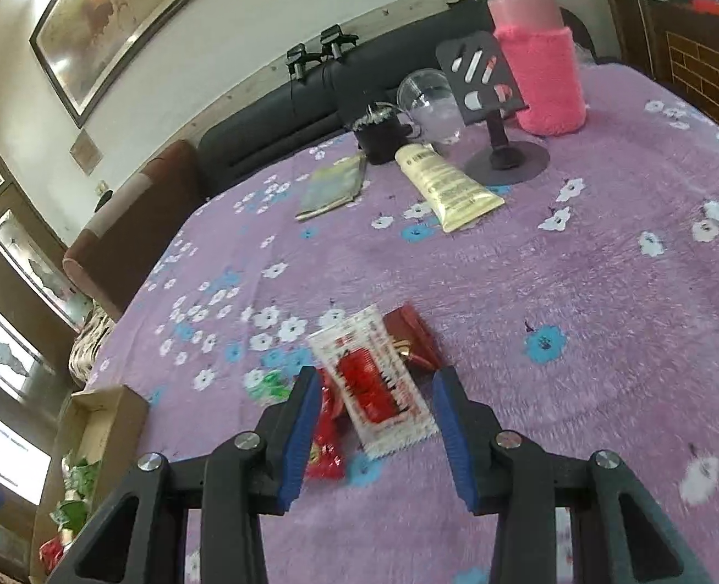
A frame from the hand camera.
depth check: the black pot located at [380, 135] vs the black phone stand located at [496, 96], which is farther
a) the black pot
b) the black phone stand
a) the black pot
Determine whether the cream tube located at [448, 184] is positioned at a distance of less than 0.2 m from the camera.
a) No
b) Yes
a) No
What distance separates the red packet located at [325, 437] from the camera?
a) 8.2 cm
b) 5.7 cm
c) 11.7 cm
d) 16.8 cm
d) 16.8 cm
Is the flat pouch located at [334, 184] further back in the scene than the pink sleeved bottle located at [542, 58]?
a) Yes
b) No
a) Yes
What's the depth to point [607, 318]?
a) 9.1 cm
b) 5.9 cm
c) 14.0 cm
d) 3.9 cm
c) 14.0 cm
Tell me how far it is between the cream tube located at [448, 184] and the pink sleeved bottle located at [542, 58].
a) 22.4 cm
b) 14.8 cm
b) 14.8 cm
